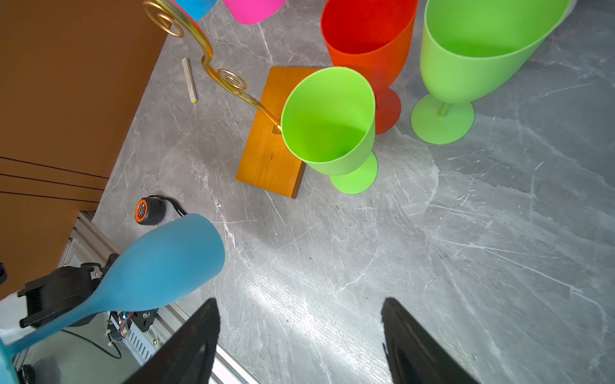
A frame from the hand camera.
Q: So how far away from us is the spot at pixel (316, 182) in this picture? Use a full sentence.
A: From the lens, the spot at pixel (316, 182) is about 35.4 cm away.
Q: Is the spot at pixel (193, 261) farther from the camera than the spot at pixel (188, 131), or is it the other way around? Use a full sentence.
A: Comparing how far the spot at pixel (193, 261) and the spot at pixel (188, 131) are from the camera, the farther is the spot at pixel (188, 131).
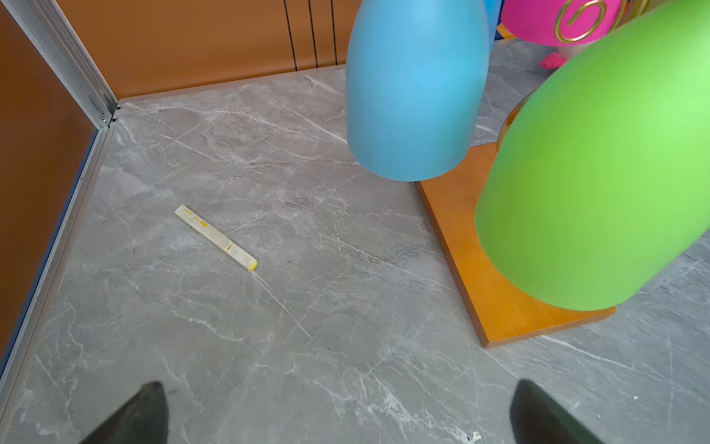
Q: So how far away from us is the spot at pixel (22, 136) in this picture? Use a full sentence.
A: From the lens, the spot at pixel (22, 136) is about 43.1 cm away.
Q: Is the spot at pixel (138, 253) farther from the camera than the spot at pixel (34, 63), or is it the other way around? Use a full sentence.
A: Comparing how far the spot at pixel (138, 253) and the spot at pixel (34, 63) are from the camera, the farther is the spot at pixel (34, 63).
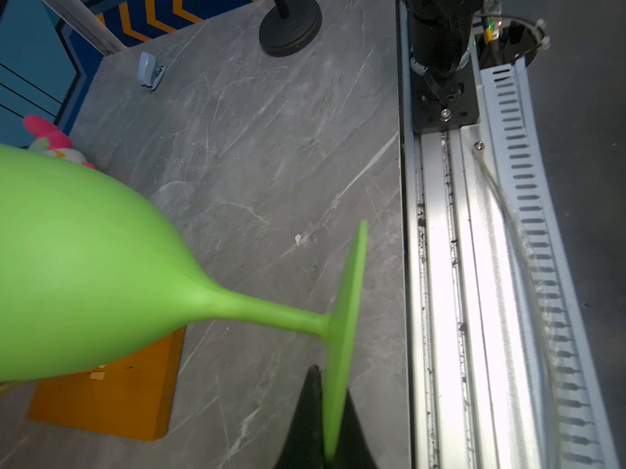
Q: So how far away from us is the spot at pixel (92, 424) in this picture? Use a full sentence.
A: From the lens, the spot at pixel (92, 424) is about 31.6 cm away.
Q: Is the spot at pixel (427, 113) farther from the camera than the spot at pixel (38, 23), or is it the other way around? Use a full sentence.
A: Comparing how far the spot at pixel (427, 113) and the spot at pixel (38, 23) are from the camera, the farther is the spot at pixel (38, 23).
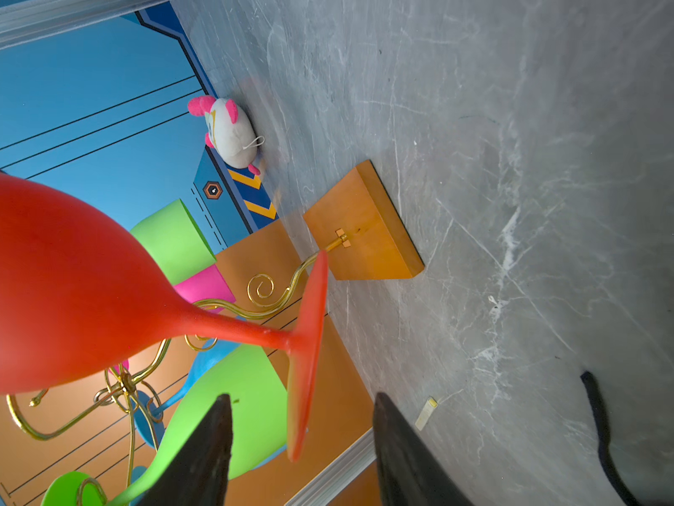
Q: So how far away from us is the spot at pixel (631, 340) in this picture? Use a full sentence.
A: From the lens, the spot at pixel (631, 340) is about 18.5 cm away.
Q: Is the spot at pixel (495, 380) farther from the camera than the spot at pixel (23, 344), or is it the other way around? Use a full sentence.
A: Comparing how far the spot at pixel (495, 380) and the spot at pixel (23, 344) are from the camera, the farther is the spot at pixel (495, 380).
